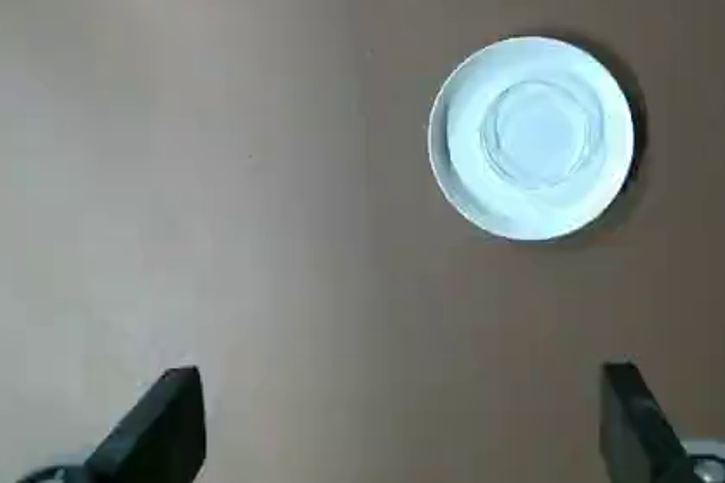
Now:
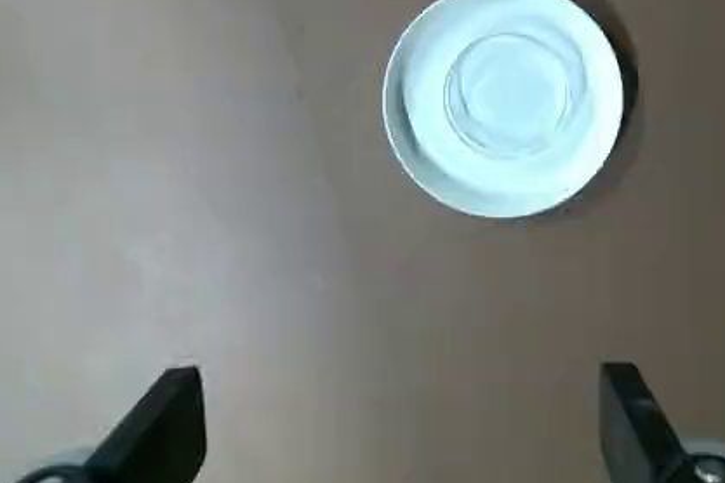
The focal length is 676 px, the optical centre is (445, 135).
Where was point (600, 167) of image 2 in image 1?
[610, 202]
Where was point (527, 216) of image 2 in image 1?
[543, 240]
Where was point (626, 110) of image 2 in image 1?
[636, 156]
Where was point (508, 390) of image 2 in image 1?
[509, 402]
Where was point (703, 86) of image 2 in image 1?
[703, 144]
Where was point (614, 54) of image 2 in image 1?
[629, 108]
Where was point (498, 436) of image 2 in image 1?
[495, 447]
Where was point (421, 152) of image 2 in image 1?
[456, 176]
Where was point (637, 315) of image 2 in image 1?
[631, 344]
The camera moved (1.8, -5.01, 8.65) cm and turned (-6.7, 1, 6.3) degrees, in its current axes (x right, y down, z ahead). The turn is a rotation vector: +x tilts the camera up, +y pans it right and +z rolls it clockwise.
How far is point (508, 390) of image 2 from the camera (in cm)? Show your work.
Same point in image 1: (509, 402)
Lens distortion: small
With the camera's turn undone = (509, 402) rotated by (6.7, -1, -6.3) degrees = (519, 307)
Disparity in y = 307 - 390 = -83 px
Pixels from centre = 307 - 135 = 172 px
Depth = (focal length * move down - pixels from centre * move ahead) / disparity = (676 * (-5.01) - 172 * 8.65) / (-83) = (-3386.76 - 1487.8) / (-83) = -4874.56 / (-83) = 58.7 cm
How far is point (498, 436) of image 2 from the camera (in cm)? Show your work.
Same point in image 1: (495, 447)
Lens distortion: small
With the camera's turn undone = (495, 447) rotated by (6.7, -1, -6.3) degrees = (509, 349)
Disparity in y = 349 - 436 = -87 px
Pixels from centre = 349 - 135 = 214 px
Depth = (focal length * move down - pixels from centre * move ahead) / disparity = (676 * (-5.01) - 214 * 8.65) / (-87) = (-3386.76 - 1851.1) / (-87) = -5237.86 / (-87) = 60.2 cm
